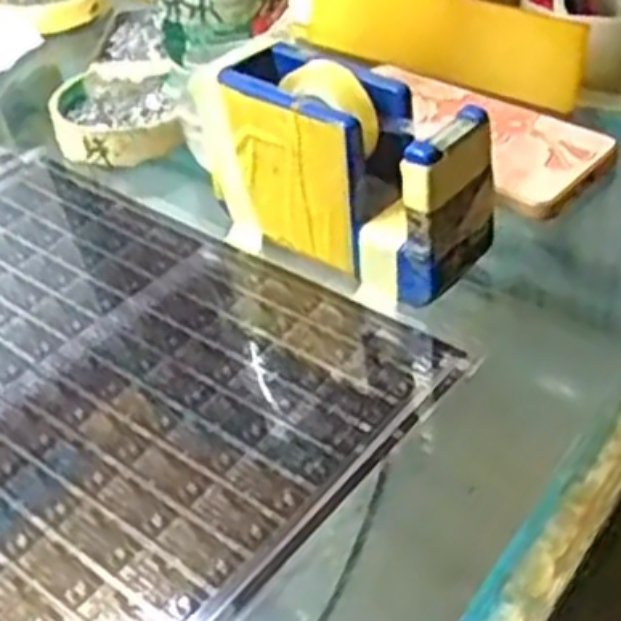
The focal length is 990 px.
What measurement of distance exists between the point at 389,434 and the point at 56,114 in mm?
291

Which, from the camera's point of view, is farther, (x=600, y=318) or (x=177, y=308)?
(x=600, y=318)

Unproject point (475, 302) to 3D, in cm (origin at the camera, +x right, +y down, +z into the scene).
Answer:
(11.8, -0.6, 70.4)

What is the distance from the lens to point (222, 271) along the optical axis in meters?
0.464

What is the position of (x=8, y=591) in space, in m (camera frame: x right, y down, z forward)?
(-0.098, 0.091, 0.341)

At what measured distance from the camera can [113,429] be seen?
0.392 m

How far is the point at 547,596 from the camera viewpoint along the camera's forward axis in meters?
0.328

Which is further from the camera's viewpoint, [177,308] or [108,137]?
[108,137]

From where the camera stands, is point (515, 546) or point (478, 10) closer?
point (515, 546)

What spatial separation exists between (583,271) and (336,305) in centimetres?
32.8

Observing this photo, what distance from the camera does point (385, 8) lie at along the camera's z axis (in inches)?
24.21

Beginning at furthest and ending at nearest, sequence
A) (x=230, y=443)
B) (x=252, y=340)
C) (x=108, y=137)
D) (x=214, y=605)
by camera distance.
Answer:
(x=108, y=137) > (x=252, y=340) > (x=230, y=443) > (x=214, y=605)

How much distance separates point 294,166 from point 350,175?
31 millimetres

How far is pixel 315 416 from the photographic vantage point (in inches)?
15.19

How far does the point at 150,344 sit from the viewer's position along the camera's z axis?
43.0 cm

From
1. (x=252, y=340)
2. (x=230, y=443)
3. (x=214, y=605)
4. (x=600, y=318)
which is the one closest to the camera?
(x=214, y=605)

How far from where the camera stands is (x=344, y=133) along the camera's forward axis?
40.5 centimetres

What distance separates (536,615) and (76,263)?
0.878 ft

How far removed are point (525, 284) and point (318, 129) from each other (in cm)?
33.5

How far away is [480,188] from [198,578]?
198 millimetres

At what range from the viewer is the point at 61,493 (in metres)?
0.371

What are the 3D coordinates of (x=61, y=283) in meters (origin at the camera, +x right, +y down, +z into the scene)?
(-0.114, -0.013, 0.468)

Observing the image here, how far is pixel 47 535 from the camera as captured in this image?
1.173 feet
